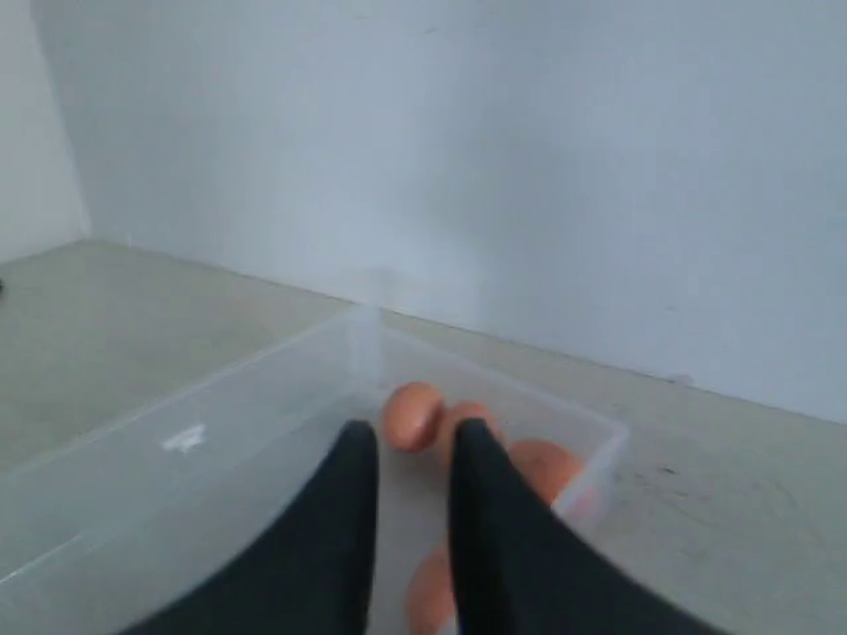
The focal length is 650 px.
Q1. Relative to my fingertips, how far to the side is the brown egg near column 413, row 410?
A1. 0.002m left

Q2. With 0.6m more along my pointing direction, would I still be short of the brown egg near column 413, row 410? Answer yes or no.
A2. no

